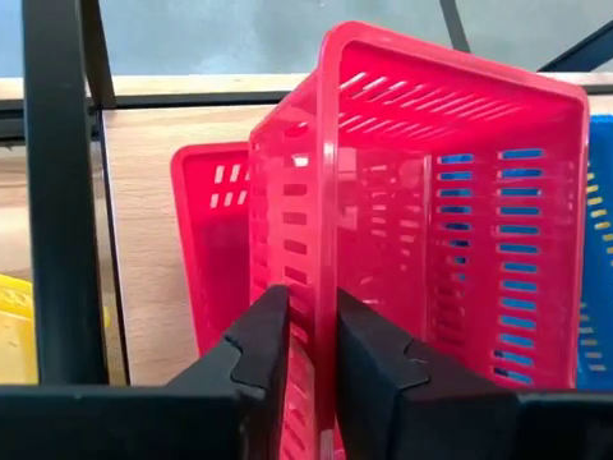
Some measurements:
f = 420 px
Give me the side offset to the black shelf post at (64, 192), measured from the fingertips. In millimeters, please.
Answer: From here, 49mm to the left.
